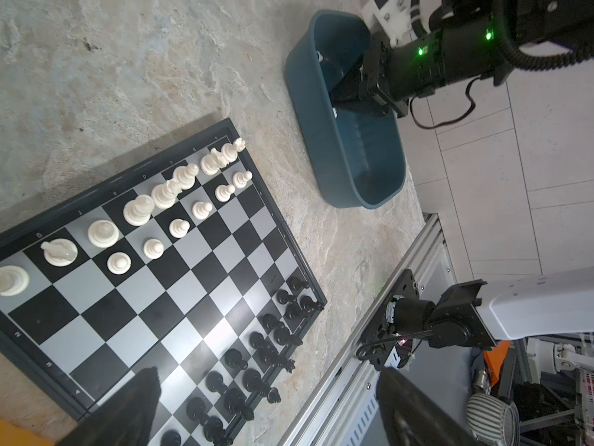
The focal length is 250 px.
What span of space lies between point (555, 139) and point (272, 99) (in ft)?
1.742

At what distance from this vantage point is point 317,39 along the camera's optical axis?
0.382m

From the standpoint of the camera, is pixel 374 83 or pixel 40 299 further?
pixel 374 83

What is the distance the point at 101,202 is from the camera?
7.11 inches

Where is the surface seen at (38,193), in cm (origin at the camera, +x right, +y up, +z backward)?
(-19.8, 2.2, -16.9)

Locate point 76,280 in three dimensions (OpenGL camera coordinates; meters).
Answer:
(-0.163, -0.039, -0.164)

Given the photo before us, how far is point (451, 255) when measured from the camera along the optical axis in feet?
2.367

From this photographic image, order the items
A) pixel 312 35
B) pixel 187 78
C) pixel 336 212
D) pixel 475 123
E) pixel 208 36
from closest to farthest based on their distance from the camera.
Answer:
1. pixel 187 78
2. pixel 208 36
3. pixel 312 35
4. pixel 336 212
5. pixel 475 123

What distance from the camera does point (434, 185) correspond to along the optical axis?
0.673m

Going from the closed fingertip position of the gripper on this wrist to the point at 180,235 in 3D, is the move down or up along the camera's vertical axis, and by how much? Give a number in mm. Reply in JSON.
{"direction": "up", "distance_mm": 45}

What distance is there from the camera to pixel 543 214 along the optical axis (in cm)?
57.7

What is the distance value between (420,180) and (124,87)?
0.663 meters

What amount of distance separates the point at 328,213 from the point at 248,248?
174mm

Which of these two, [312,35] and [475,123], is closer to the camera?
[312,35]

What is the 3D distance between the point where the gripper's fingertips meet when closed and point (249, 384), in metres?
0.185

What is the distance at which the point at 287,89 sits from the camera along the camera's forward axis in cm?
36.9

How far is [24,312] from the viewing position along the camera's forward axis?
14.2 cm

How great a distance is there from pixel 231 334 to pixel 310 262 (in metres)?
0.155

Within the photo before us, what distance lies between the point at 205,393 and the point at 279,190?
23.2 centimetres

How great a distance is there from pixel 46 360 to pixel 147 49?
10.47 inches

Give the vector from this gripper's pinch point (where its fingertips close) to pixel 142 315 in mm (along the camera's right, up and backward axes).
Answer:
(-117, -16, -99)

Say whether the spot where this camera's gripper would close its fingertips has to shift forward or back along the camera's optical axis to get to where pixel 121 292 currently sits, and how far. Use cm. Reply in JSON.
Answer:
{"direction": "forward", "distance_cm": 9.2}

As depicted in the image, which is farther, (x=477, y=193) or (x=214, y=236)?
(x=477, y=193)

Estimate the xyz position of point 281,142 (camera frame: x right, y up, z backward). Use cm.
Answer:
(-2.4, 10.2, -34.9)

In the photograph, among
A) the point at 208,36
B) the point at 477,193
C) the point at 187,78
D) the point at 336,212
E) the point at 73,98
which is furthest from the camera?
the point at 477,193

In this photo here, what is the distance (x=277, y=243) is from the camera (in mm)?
297

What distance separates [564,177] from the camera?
53.7 cm
